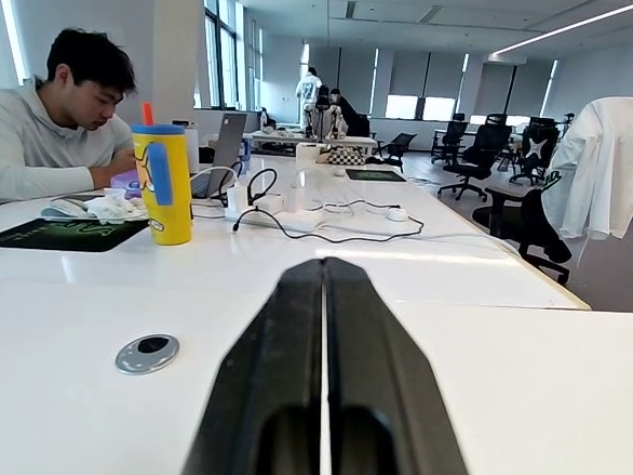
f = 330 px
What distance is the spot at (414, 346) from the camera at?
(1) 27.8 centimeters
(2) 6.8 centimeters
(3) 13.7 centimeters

2

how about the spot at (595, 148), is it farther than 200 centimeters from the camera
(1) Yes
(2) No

2

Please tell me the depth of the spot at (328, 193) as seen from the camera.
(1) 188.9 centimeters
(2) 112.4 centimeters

2

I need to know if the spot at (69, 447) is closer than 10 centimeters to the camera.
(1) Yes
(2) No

2

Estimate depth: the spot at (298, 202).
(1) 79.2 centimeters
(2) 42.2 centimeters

1

